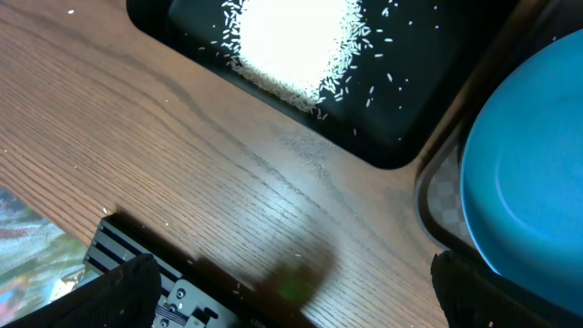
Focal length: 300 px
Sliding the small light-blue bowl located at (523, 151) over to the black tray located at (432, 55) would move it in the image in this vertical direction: up.
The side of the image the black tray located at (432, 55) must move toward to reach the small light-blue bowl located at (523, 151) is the right.
